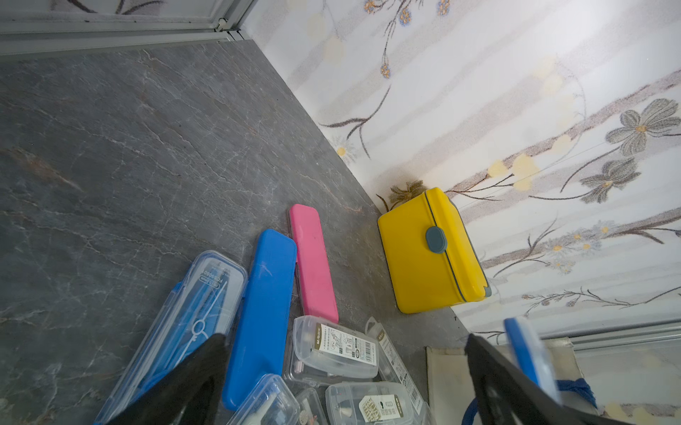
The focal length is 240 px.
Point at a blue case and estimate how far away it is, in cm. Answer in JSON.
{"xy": [256, 359], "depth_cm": 20.8}
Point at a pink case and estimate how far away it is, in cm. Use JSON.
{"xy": [317, 297], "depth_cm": 29.3}
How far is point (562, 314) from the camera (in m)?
0.72
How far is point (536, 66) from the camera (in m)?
0.41
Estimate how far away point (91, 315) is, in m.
0.15
